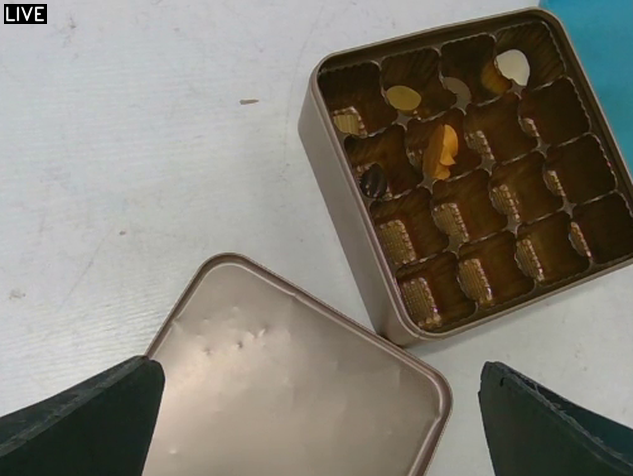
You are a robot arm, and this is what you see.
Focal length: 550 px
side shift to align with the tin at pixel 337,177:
Right: 0.3 cm.
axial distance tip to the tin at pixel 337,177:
19.2 cm.
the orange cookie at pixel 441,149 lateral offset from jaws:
Right: 6.9 cm.
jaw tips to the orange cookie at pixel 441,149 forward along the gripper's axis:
21.6 cm.
